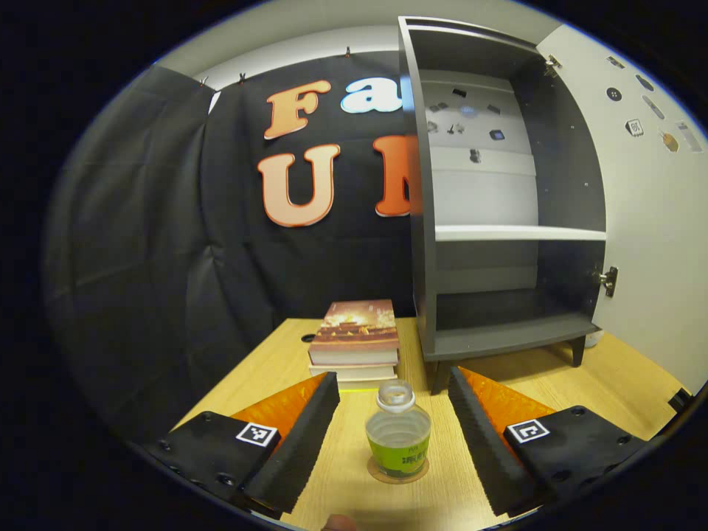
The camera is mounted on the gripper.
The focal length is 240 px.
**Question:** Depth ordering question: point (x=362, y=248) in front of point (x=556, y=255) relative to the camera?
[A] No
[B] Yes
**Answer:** [A]

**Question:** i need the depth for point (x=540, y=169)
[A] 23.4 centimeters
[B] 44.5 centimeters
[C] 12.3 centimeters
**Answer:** [B]

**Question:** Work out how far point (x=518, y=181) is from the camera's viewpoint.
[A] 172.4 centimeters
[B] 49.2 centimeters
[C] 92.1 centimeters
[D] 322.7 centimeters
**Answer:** [B]

